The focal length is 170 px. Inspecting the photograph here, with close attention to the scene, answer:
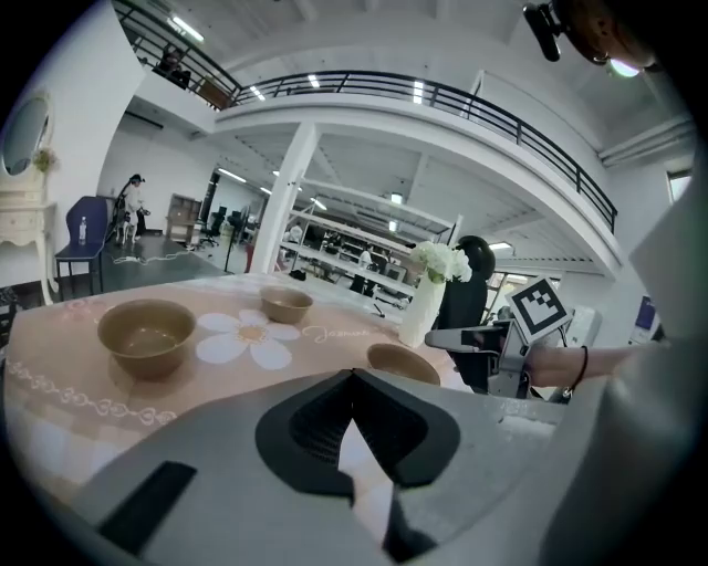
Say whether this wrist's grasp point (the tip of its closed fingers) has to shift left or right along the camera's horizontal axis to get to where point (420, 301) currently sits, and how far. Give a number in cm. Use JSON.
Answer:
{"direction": "right", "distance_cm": 16.1}

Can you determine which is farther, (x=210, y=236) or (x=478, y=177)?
(x=210, y=236)

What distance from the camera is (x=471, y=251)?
547 mm

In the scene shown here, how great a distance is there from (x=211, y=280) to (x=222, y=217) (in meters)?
6.031

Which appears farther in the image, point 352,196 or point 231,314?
point 352,196

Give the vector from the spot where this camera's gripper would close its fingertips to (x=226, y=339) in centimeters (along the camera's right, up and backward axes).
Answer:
(-20.2, -3.3, -10.5)

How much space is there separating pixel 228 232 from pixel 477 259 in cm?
705.4

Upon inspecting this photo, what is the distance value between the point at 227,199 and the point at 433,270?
6.622 meters

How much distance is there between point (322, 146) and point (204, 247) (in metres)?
4.181

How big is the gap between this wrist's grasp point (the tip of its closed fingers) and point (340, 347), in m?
0.220

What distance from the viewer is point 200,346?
17.8 centimetres

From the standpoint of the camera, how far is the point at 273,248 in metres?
2.051

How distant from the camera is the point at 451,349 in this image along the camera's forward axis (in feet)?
0.668

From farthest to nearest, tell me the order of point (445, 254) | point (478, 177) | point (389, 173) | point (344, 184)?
1. point (344, 184)
2. point (389, 173)
3. point (478, 177)
4. point (445, 254)

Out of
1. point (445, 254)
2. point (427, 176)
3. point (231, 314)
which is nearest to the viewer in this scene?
point (231, 314)

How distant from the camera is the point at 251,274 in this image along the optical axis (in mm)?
546

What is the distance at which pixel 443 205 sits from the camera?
123.52 inches

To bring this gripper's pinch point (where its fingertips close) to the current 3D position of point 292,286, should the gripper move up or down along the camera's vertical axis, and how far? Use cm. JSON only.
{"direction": "up", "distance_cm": 4.3}

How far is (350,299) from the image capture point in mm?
2062

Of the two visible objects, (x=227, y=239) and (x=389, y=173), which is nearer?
(x=389, y=173)

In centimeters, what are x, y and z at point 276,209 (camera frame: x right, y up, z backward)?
(-93.6, 91.9, -185.2)

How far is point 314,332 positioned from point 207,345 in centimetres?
19.9

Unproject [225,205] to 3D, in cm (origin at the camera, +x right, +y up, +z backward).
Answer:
(-426.6, 266.2, -451.4)

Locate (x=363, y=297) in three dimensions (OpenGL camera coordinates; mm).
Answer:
(159, -199, -2376)

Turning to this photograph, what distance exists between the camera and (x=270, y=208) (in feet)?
6.122

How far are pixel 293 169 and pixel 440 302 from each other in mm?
2201

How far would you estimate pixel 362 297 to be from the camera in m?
2.361
